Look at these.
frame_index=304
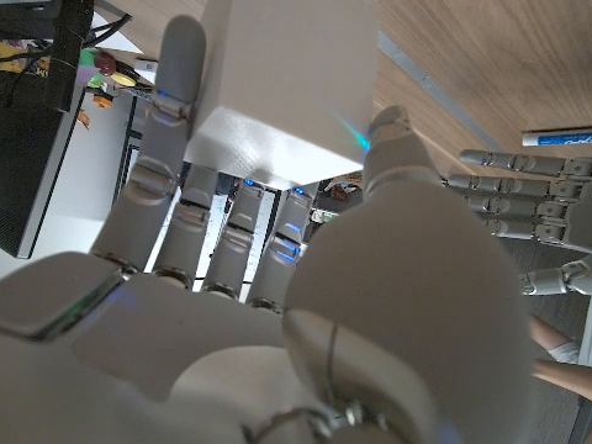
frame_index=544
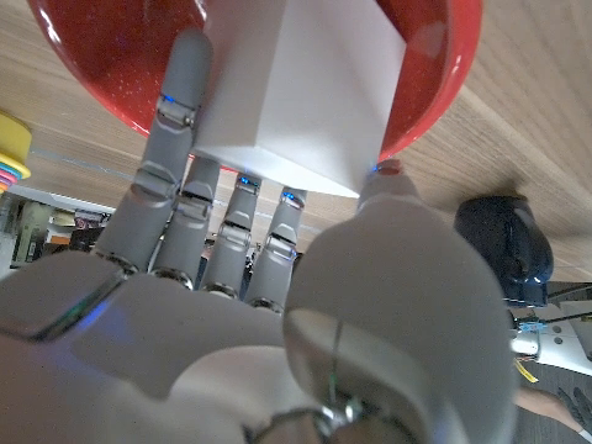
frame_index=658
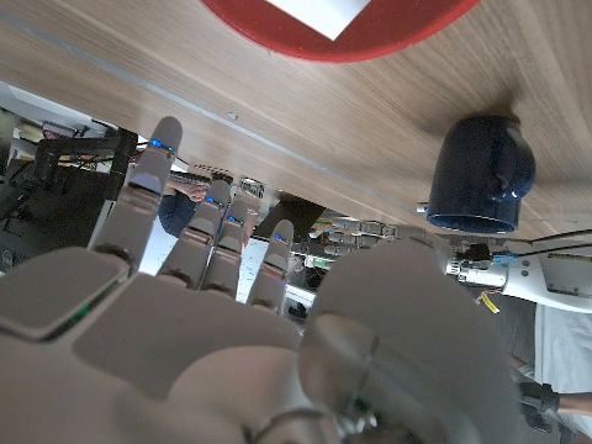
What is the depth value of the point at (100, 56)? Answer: 0.322 m
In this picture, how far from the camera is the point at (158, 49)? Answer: 0.293 m
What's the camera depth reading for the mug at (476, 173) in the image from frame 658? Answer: 0.287 m
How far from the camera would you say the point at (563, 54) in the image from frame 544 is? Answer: 0.157 m
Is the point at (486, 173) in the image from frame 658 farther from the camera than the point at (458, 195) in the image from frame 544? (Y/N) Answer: N
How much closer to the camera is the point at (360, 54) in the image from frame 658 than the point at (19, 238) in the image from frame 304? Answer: 0.334 m
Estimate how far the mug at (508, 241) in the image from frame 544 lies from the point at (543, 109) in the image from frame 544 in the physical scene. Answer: 0.137 m
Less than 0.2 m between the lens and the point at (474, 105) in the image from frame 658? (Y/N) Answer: N
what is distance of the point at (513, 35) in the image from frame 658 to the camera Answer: 0.216 m
